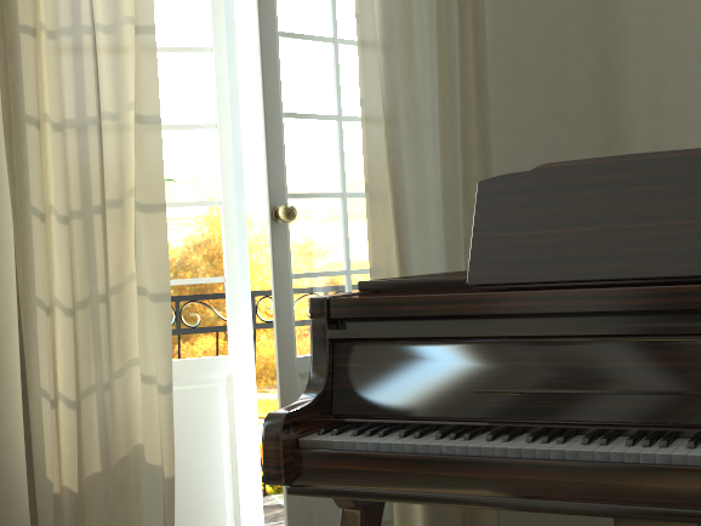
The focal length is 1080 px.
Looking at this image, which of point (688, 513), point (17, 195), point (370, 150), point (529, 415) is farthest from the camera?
point (370, 150)

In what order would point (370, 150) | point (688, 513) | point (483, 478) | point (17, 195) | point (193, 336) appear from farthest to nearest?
point (193, 336), point (370, 150), point (17, 195), point (483, 478), point (688, 513)

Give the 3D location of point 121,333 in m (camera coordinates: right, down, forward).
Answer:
(-0.75, 0.23, 3.51)

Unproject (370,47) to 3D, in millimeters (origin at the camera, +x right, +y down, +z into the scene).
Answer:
(67, -739, 3722)

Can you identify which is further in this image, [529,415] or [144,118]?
[144,118]

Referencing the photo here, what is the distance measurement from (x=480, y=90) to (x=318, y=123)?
0.60 m

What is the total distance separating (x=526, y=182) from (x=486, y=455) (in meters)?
0.66

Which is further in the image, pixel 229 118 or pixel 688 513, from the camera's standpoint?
pixel 229 118

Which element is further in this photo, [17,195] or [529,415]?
[17,195]

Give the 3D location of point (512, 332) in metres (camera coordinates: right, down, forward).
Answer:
(0.35, 0.15, 2.35)

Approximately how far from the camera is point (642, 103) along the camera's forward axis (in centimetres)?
416

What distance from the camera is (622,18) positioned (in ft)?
13.7

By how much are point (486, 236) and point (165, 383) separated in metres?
1.40

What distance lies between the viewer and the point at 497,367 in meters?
2.39

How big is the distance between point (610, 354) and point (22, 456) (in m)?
2.08

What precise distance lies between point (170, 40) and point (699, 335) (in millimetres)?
2452

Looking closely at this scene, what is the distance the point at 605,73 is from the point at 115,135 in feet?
6.29

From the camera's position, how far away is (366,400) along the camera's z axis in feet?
8.26

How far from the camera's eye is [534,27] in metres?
4.12

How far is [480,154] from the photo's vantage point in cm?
380

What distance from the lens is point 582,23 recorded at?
165 inches

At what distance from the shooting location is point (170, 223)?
3.98 meters

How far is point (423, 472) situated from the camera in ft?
7.36
